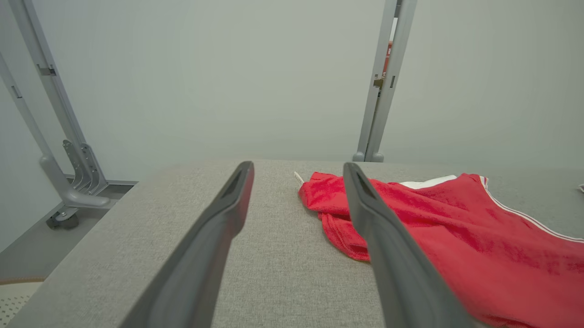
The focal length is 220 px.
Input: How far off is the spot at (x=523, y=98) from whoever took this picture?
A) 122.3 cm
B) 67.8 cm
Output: B
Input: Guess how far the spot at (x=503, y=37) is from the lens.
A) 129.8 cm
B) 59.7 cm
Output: B
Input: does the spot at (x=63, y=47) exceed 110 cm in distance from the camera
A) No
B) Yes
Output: A
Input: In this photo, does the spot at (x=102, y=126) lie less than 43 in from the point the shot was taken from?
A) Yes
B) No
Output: A
